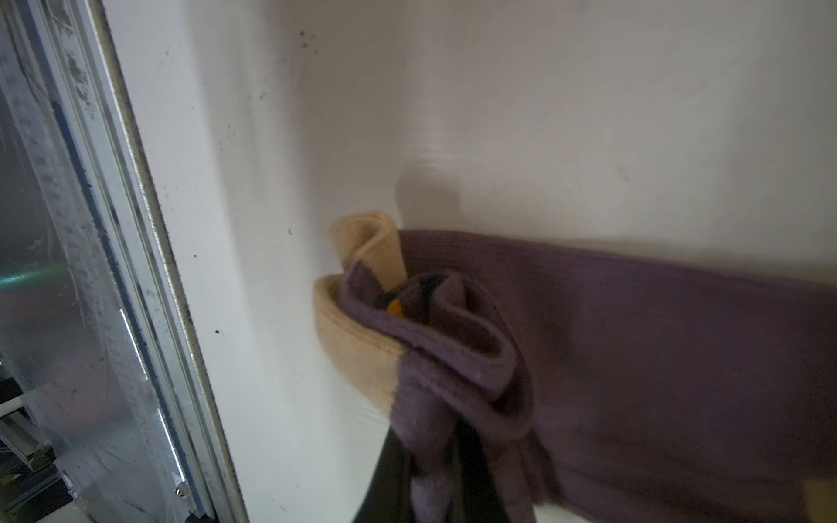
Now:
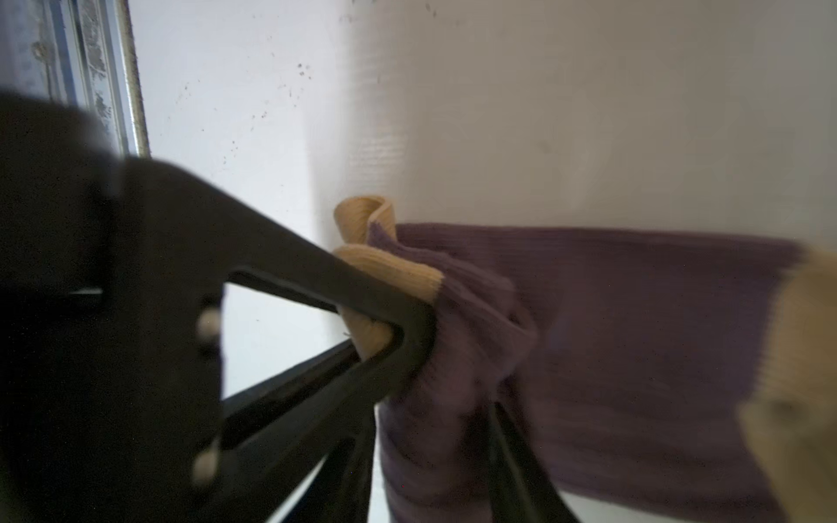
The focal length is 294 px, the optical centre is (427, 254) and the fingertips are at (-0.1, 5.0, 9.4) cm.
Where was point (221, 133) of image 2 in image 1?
[214, 113]
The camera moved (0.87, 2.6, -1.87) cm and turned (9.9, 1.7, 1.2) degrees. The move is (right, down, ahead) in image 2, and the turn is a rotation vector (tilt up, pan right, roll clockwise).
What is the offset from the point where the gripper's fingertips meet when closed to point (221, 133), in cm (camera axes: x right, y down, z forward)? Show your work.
In image 1: (214, 113)
Lens distortion: small
Without the rotation = (214, 113) rotated by (-9.9, -1.7, -1.2) degrees = (212, 173)
Parallax in y = 173 − 133 = 40 px
Pixels from centre = 173 − 254 = -81 px
Depth = (focal length × move down − pixels from centre × move ahead) ÷ parallax = (294 × 2.6 − (-81) × (-1.87)) ÷ 40 = (764.4 − 151.47) ÷ 40 = 612.93 ÷ 40 = 15.3 cm
Right of the camera ≈ -10.8 cm
Down from the camera ≈ -5.9 cm
From the fingertips = (right, down, depth) − fingertips = (-10.8, -5.9, 15.3) − (-0.1, 5.0, 9.4) = (-10.7, -10.9, 5.9) cm
Between the fingers? no
